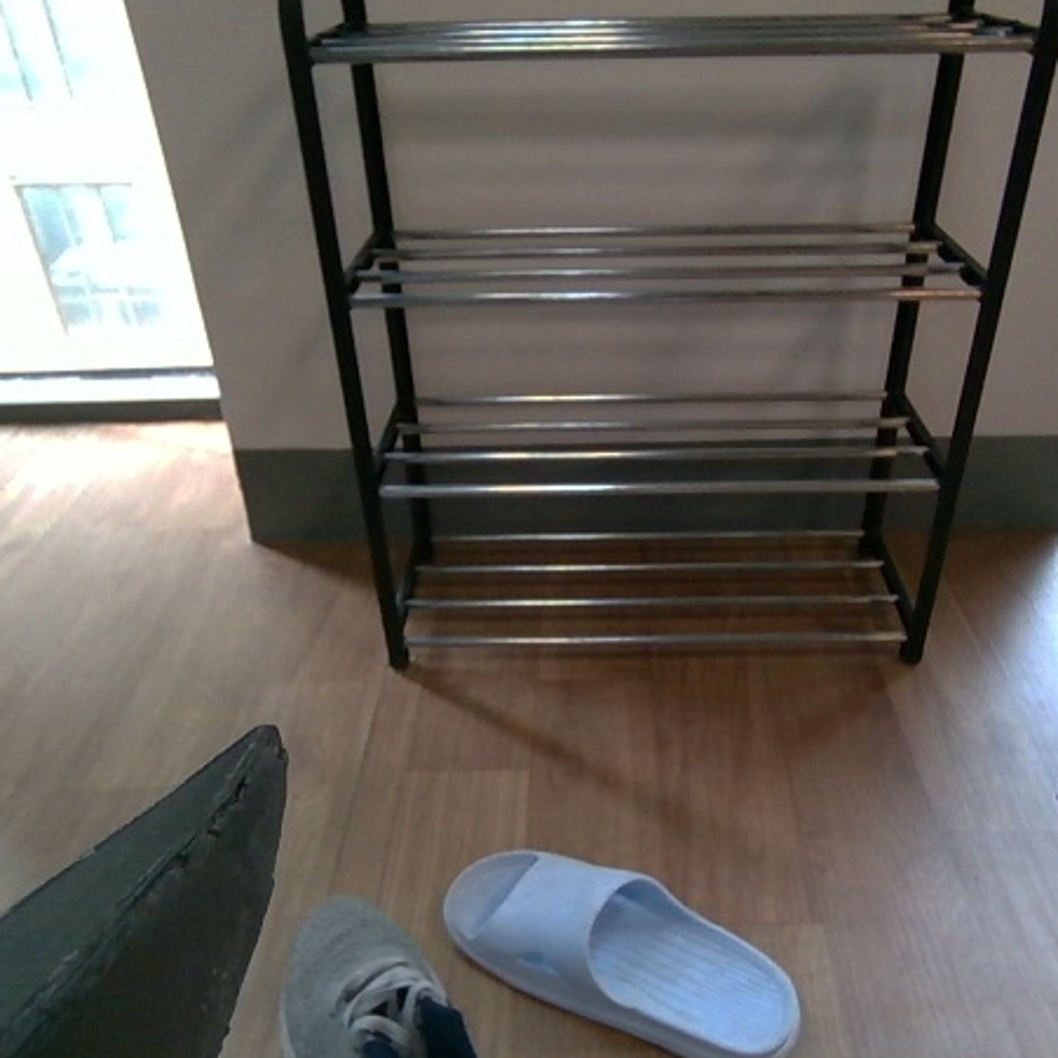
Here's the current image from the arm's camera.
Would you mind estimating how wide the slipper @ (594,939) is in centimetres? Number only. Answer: 9.2
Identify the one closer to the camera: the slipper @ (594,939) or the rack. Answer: slipper
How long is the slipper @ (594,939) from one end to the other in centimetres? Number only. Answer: 24.1
